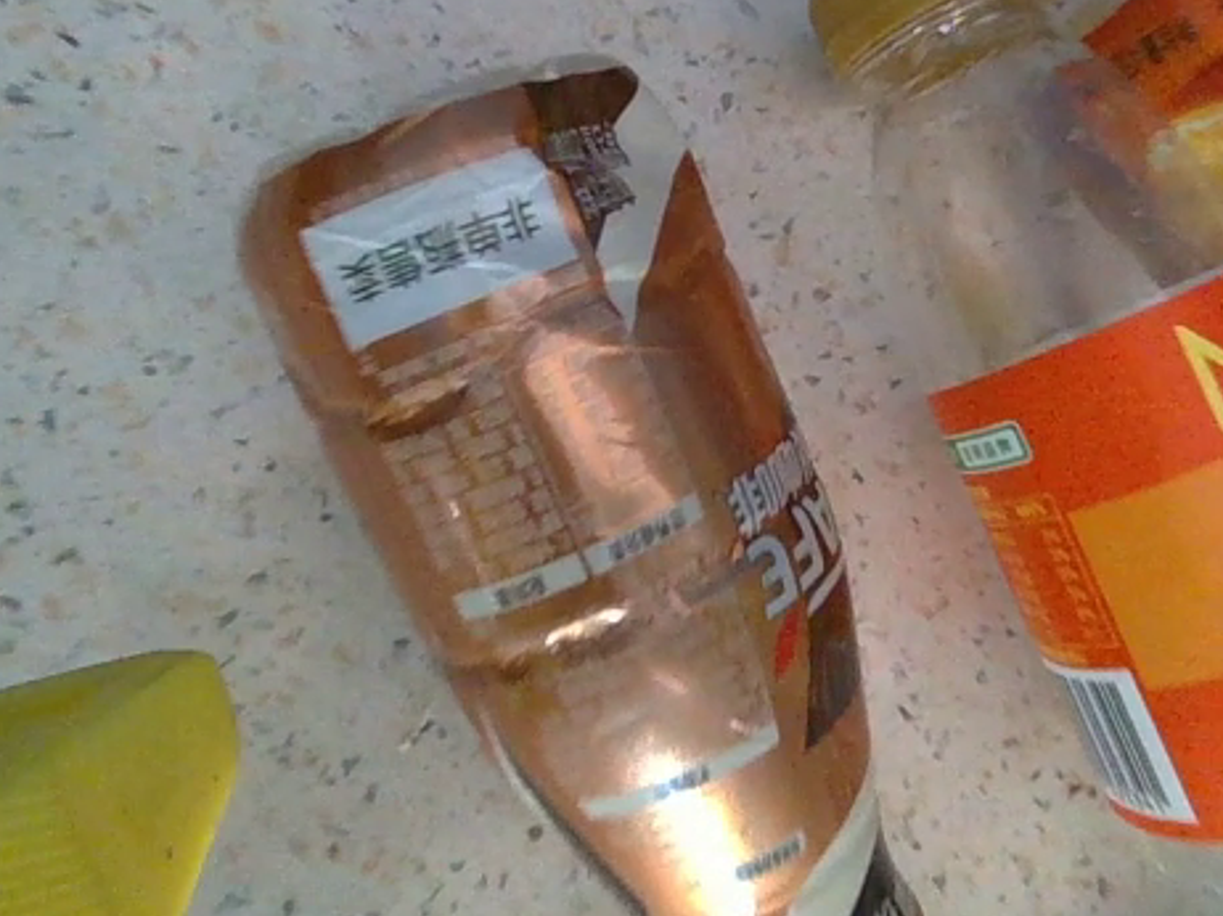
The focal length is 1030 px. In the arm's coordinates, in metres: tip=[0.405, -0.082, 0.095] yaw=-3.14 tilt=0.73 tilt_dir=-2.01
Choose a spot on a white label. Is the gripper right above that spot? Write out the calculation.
White label: at (432, 247)
Spot straight below the gripper: (650, 666)
Error right in the image ≈ -0.027 m
Error up in the image ≈ 0.045 m
Image right, in the arm's axes = (cos(yaw), sin(yaw)) = (cos(-3.14), sin(-3.14)) = (-1.000, -0.002)
Image up, in the arm's axes = (-sin(yaw), cos(yaw)) = (0.002, -1.000)
Move = error right × image right + error up × image up = -0.027 × (-1.000, -0.002) + 0.045 × (0.002, -1.000) = (0.027, -0.045) m
Goal = tip + move = (0.405, -0.082) + (0.027, -0.045) = (0.432, -0.127) m
Distance to move = √(0.027² + (-0.045)²) = 0.052 m
Lined up (within 0.02 m)? 0.052 ≥ 0.02, so no
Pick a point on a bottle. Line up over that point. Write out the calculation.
Bottle: at (1136, 419)
Spot straight below the gripper: (650, 666)
Error right in the image ≈ 0.072 m
Error up in the image ≈ 0.031 m
Image right, in the arm's axes = (cos(yaw), sin(yaw)) = (cos(-3.14), sin(-3.14)) = (-1.000, -0.002)
Image up, in the arm's axes = (-sin(yaw), cos(yaw)) = (0.002, -1.000)
Move = error right × image right + error up × image up = 0.072 × (-1.000, -0.002) + 0.031 × (0.002, -1.000) = (-0.072, -0.031) m
Goal = tip + move = (0.405, -0.082) + (-0.072, -0.031) = (0.333, -0.113) m
Distance to move = √((-0.072)² + (-0.031)²) = 0.078 m
Lined up already (within 0.02 m)? 0.078 ≥ 0.02, so no
